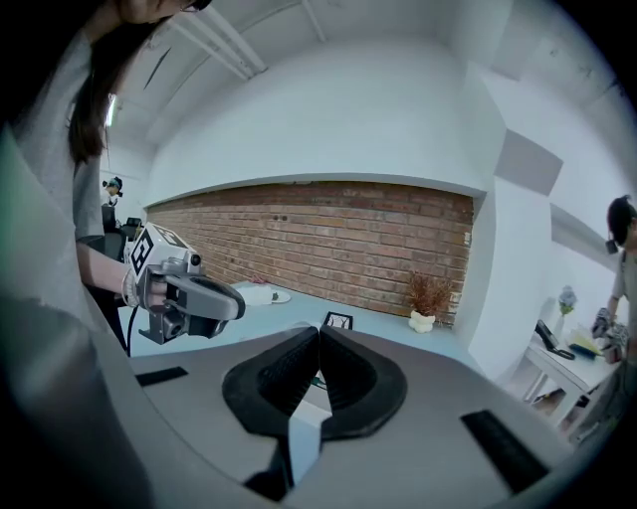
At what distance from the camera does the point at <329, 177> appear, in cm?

Estimated at 73.9 centimeters.

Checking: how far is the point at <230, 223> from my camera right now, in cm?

Looks like 112.2 centimeters.

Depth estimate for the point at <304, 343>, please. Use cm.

The camera is 8.9 centimeters from the point at <304, 343>.

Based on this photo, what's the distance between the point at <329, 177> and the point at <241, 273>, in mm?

I get 925 millimeters.

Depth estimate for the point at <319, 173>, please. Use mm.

Estimated at 710 millimeters.

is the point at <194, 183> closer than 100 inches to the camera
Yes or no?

Yes.

